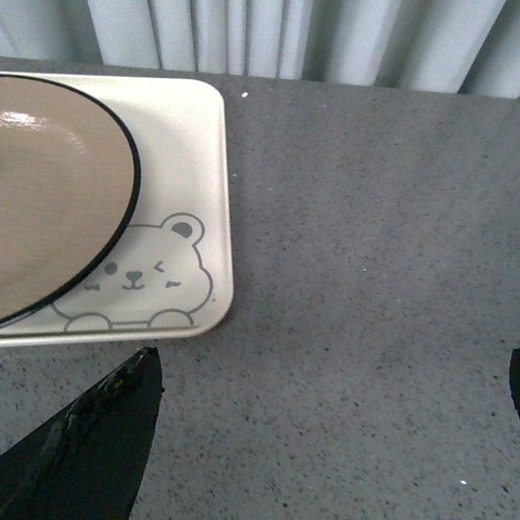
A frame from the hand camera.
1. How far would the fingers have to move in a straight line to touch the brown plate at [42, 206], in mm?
292
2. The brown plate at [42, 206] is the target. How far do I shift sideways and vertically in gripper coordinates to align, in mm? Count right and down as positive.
[-189, 50]
